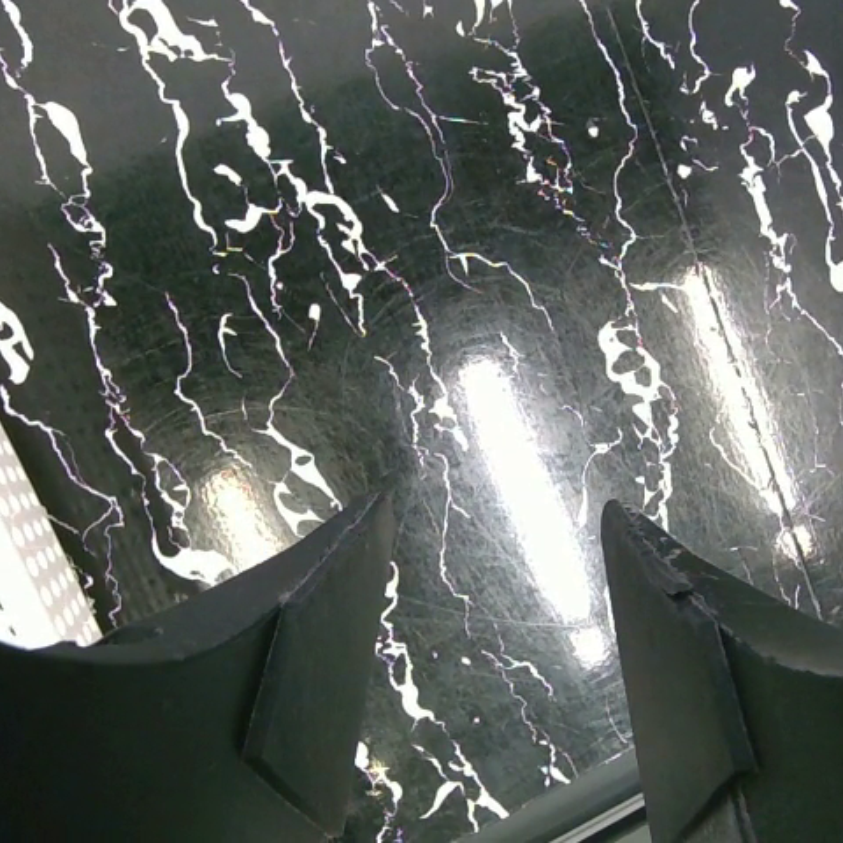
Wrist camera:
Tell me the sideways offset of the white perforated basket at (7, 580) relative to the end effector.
15.0 centimetres to the left

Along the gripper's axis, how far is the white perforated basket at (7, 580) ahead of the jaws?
around 1.6 centimetres

